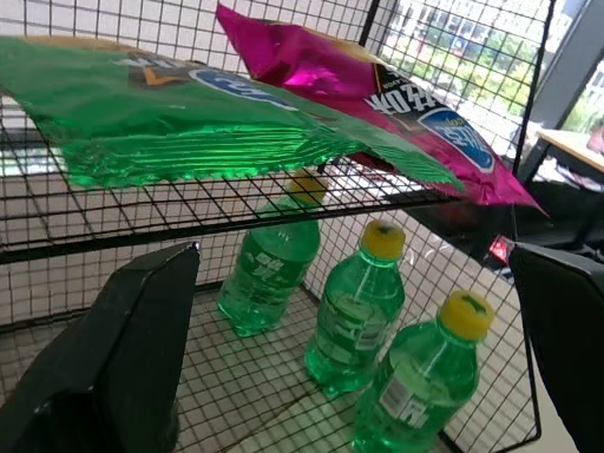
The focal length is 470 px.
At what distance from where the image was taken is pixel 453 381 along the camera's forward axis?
0.909 ft

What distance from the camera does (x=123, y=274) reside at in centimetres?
8.1

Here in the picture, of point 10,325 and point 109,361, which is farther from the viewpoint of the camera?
point 10,325

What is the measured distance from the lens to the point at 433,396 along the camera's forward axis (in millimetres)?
279

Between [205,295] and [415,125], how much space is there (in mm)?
271

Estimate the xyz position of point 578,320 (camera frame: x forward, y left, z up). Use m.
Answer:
(0.076, -0.047, -0.016)

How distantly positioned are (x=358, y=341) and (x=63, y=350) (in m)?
0.282

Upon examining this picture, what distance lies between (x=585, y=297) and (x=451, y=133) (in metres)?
0.203

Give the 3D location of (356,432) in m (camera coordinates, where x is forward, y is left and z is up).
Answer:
(0.340, -0.041, -0.152)

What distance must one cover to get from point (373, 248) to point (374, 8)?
22.7 centimetres

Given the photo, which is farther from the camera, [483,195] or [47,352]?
[483,195]

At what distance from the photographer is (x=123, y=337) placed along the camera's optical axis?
6.6 cm

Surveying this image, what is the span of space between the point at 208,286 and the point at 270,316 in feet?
0.315

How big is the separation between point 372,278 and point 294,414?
13.3 cm

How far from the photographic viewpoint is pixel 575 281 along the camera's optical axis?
77mm

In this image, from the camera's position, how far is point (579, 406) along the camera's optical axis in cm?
7.6

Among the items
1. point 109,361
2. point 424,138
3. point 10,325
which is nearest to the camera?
point 109,361

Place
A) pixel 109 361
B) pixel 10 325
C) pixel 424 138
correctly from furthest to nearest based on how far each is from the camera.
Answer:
1. pixel 10 325
2. pixel 424 138
3. pixel 109 361

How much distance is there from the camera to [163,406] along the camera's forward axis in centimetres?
7.9

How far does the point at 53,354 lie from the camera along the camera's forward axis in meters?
0.064

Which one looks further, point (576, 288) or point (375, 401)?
point (375, 401)

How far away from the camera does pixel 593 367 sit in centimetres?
7.2

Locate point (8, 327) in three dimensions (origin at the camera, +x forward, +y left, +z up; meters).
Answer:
(0.355, 0.221, -0.076)
